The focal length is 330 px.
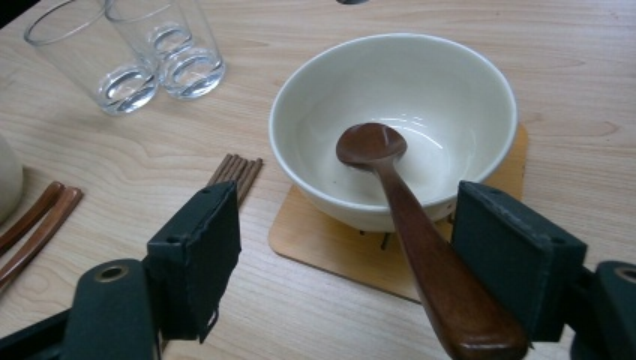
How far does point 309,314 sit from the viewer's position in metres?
0.18

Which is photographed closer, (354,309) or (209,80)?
(354,309)

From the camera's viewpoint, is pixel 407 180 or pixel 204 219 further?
pixel 407 180

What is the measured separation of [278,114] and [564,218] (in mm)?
172

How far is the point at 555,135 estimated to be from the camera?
21.4 centimetres

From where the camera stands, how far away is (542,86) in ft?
0.78

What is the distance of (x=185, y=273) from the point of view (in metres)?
0.07

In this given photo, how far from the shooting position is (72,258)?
0.24m

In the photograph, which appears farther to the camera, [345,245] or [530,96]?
[530,96]

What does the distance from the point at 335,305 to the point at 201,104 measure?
22.3 cm

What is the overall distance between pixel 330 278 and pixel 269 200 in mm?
72

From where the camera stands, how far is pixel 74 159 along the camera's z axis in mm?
298

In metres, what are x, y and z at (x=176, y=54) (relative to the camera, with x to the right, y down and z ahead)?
(-0.120, -0.107, 0.277)

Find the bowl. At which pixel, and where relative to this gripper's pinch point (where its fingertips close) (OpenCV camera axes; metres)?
(450,83), offset (0.069, -0.063, 0.077)

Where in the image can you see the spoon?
[420,231]

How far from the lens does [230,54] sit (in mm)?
344

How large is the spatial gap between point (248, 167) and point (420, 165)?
0.407 feet

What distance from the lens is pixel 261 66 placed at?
32.0cm

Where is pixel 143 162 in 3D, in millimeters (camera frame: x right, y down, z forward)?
(-149, -15, 278)
